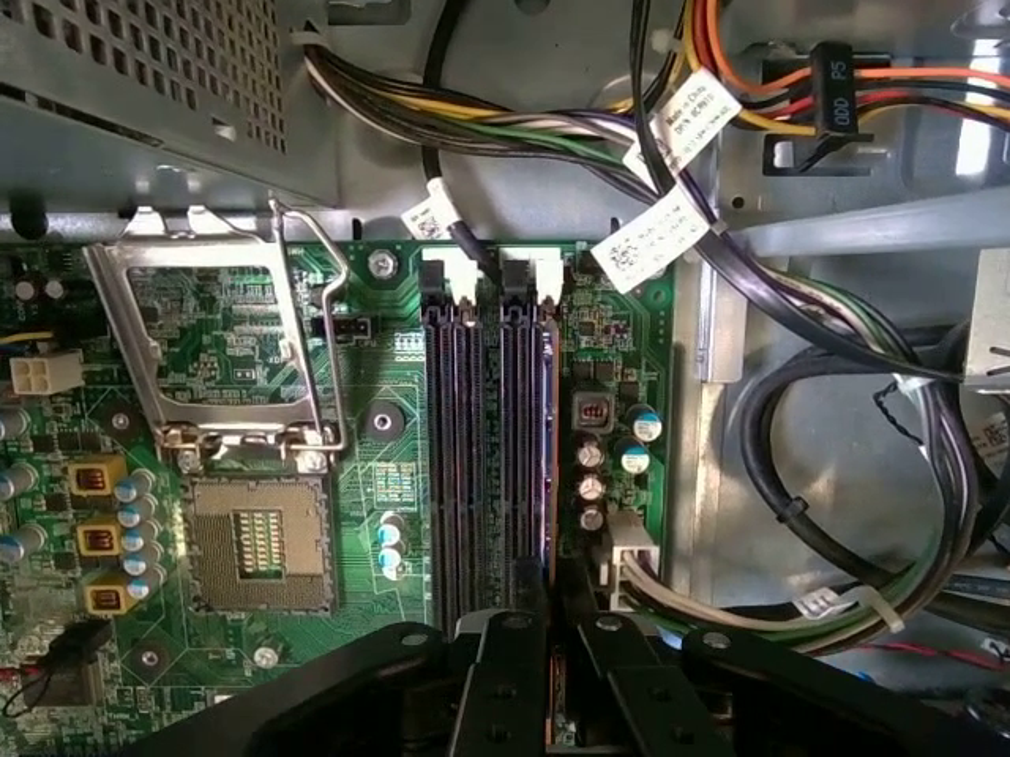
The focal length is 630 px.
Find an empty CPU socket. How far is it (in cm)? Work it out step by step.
Pixel: (254, 544)
Edges: (190, 545), (329, 545)
Span in the image = 329 − 190 = 139 px
Physical span ≈ 4.1 cm
Distance = focal length × physical span ÷ span in the image = 630 × 4.1 ÷ 139 = 18.6 cm
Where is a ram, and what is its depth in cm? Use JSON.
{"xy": [553, 475], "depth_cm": 16.2}
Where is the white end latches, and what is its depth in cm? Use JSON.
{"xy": [450, 276], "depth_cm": 15.0}
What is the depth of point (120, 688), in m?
0.19
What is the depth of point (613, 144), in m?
0.16
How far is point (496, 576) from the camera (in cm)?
17.6
